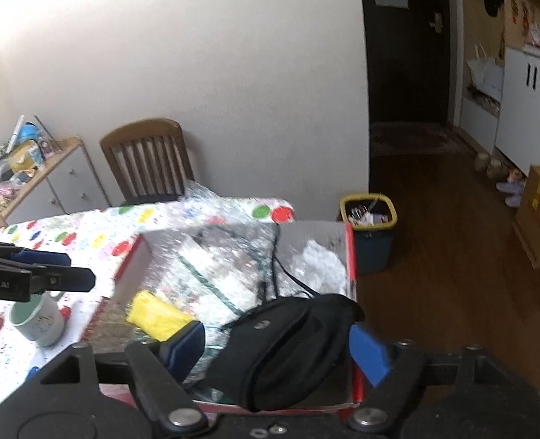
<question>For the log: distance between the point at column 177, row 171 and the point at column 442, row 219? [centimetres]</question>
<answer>142cm.</answer>
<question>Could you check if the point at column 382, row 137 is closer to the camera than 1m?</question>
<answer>No.</answer>
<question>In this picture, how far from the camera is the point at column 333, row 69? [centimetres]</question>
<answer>108cm.</answer>
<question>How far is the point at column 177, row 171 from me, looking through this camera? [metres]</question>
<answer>1.30m.</answer>
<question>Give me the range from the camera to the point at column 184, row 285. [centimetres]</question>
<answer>32cm.</answer>
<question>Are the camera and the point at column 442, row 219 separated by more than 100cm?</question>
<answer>Yes.</answer>
